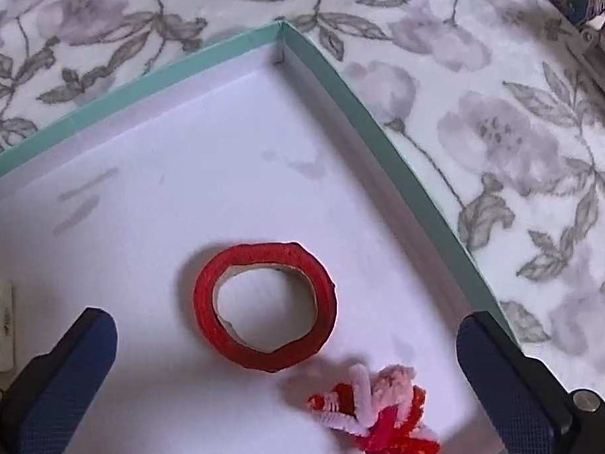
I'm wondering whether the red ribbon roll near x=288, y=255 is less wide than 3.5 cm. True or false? false
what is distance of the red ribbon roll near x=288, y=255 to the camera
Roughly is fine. 16 cm
